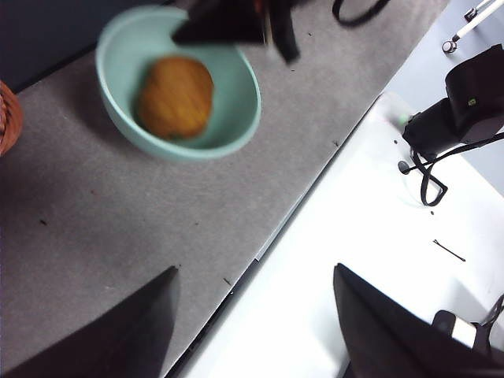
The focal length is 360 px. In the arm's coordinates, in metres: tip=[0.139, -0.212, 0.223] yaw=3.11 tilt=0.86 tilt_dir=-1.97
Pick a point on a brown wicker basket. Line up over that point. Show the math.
Brown wicker basket: at (11, 114)
Going straight down, the gripper lands at: (167, 321)
Offset right in the picture ≈ -0.125 m
Offset up in the picture ≈ 0.120 m
Picture right, in the arm's axes = (cos(yaw), sin(yaw)) = (cos(3.11), sin(3.11)) = (-1.000, 0.032)
Picture up, in the arm's axes = (-sin(yaw), cos(yaw)) = (-0.032, -1.000)
Move = offset right × picture right + offset up × picture up = -0.125 × (-1.000, 0.032) + 0.120 × (-0.032, -1.000) = (0.121, -0.124) m
Target = tip + move = (0.139, -0.212) + (0.121, -0.124) = (0.260, -0.336) m
Length of the move = √(0.121² + (-0.124)²) = 0.173 m
Lined up already (within 0.02 m)? 0.173 ≥ 0.02, so no
